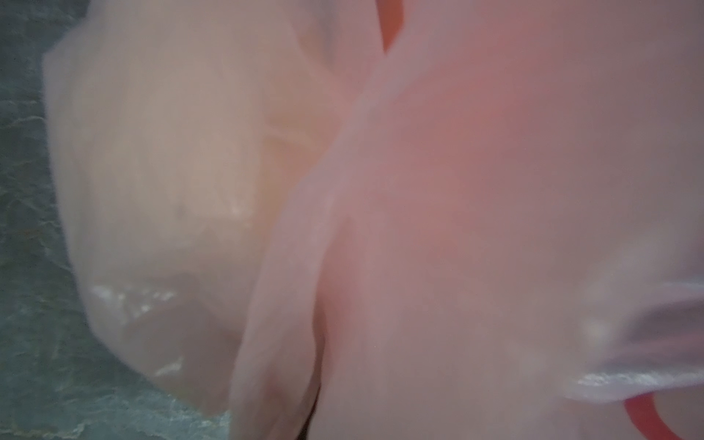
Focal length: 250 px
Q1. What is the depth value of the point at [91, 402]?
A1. 9.5 cm.

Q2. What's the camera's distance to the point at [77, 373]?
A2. 9.4 cm.

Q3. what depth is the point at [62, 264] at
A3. 9.2 cm.

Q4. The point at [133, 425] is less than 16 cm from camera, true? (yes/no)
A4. Yes.

